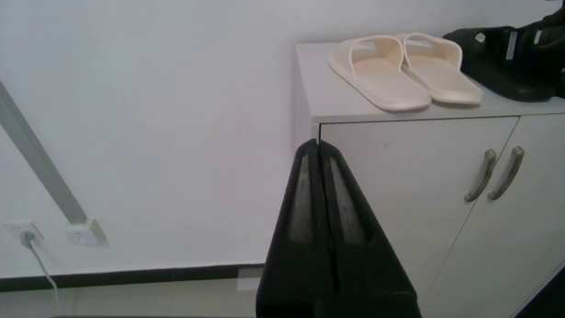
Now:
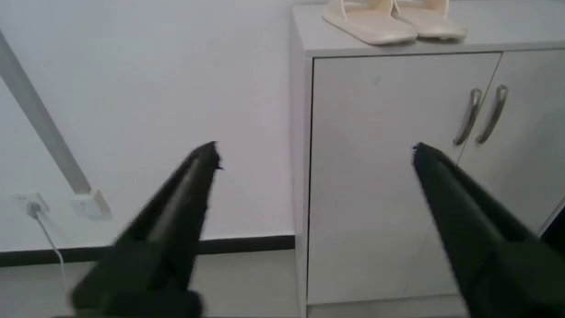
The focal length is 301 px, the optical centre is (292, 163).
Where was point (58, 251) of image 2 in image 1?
[50, 277]
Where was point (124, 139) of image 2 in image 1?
[121, 172]
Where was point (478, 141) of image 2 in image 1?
[491, 198]
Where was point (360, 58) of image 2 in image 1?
[371, 124]
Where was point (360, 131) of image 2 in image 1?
[368, 191]
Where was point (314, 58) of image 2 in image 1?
[321, 124]
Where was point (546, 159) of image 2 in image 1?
[559, 213]
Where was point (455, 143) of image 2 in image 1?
[467, 199]
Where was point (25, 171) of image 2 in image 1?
[18, 202]
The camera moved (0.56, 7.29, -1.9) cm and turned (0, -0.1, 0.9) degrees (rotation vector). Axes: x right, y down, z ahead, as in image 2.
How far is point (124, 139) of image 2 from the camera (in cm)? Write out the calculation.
Same point in image 1: (121, 172)
Lens distortion: small
Corrected for the turn = (121, 172) rotated by (0, 0.1, -0.9) degrees = (122, 175)
Disparity in y = 175 - 139 = 36 px
Pixels from centre = 175 - 163 = 12 px
Depth = (focal length * move down - pixels from centre * move ahead) / disparity = (301 * 7.29 - 12 * (-1.9)) / 36 = (2194.29 - (-22.8)) / 36 = 2217.09 / 36 = 61.6 cm
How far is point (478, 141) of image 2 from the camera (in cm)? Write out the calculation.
Same point in image 1: (491, 198)
Lens distortion: small
Corrected for the turn = (491, 198) rotated by (0, 0.1, -0.9) degrees = (492, 195)
Disparity in y = 195 - 141 = 54 px
Pixels from centre = 195 - 163 = 32 px
Depth = (focal length * move down - pixels from centre * move ahead) / disparity = (301 * 7.29 - 32 * (-1.9)) / 54 = (2194.29 - (-60.8)) / 54 = 2255.09 / 54 = 41.8 cm
